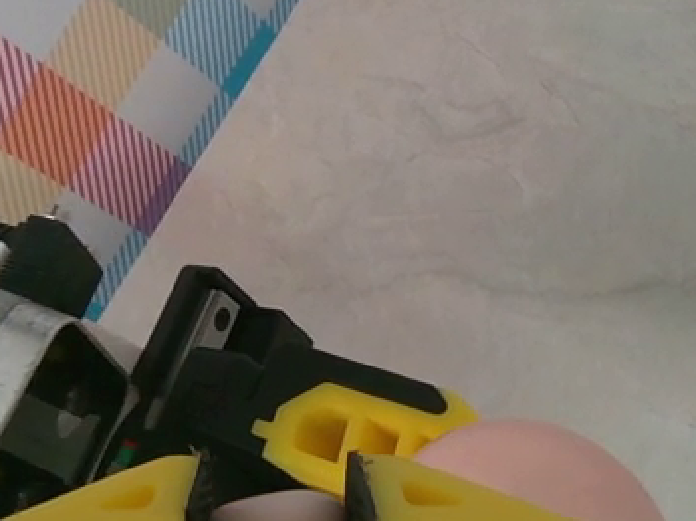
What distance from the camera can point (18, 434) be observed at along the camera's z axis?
125 mm

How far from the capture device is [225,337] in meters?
0.194

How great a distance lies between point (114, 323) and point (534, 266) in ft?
1.346

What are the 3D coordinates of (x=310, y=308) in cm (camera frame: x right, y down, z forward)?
(-2.8, 3.4, 57.2)

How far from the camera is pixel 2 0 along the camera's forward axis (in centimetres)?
64.4

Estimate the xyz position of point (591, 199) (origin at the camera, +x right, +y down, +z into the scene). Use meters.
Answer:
(0.142, -0.037, 0.472)

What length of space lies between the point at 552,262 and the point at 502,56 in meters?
0.175

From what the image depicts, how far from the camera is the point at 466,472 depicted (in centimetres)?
13.7

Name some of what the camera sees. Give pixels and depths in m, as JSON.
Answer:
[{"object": "case lid", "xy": [554, 474], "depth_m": 0.135}]

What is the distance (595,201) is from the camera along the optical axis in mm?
469

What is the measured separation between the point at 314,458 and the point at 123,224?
0.674m

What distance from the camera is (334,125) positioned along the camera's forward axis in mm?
646

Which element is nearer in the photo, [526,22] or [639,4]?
[639,4]

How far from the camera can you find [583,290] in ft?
1.477

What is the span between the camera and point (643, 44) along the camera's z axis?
496 mm

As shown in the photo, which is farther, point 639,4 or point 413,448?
point 639,4

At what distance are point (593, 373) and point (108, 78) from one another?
52.5cm

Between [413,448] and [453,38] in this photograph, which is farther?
[453,38]
